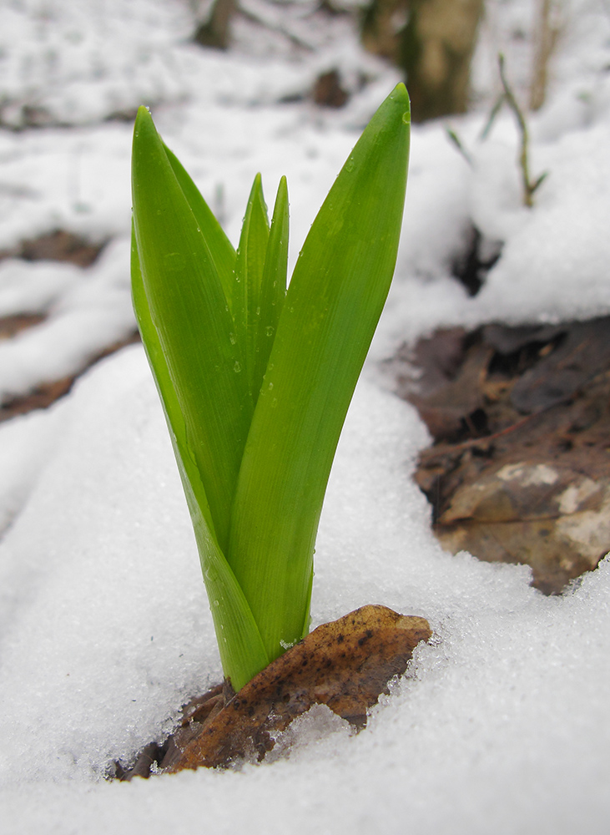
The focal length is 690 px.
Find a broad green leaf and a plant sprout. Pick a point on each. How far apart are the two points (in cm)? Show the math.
Broad green leaf: at (316, 377), depth ≈ 13.2 cm
Plant sprout: at (261, 364), depth ≈ 14.4 cm
Offset in the image plane ≈ 1.2 cm
Depth offset = 14.4 - 13.2 = 1.2 cm
Total distance = √(offset in the image plane² + depth offset²) = √(1.2² + 1.2²) = 1.7 cm
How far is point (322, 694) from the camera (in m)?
0.152
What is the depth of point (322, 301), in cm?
12.8
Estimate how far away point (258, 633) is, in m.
0.148
